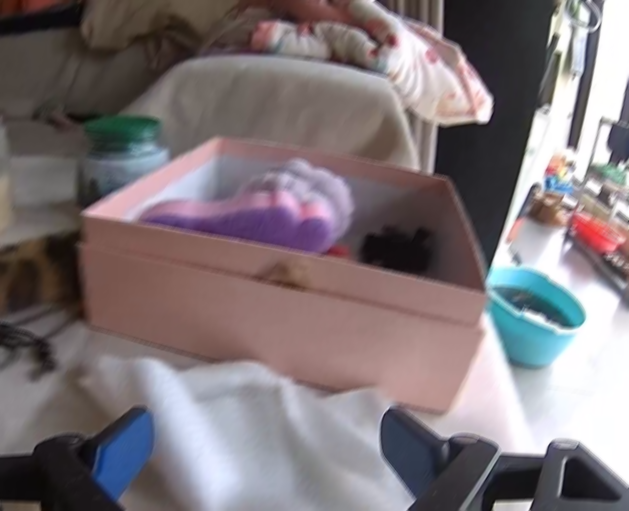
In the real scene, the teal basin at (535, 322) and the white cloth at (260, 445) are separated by 109.4 cm, point to point.
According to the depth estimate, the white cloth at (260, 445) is 17.1 cm from the camera.
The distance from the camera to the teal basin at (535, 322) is 108.2 cm.
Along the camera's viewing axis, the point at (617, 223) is 235.9 cm out.
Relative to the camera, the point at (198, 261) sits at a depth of 20.0 cm.
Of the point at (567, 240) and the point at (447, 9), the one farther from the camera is the point at (567, 240).
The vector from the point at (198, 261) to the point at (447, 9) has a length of 86.8 cm.
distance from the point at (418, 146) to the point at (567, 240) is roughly 199.4 cm
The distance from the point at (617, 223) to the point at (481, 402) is 280.3 cm.
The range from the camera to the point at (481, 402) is 22.2 cm.
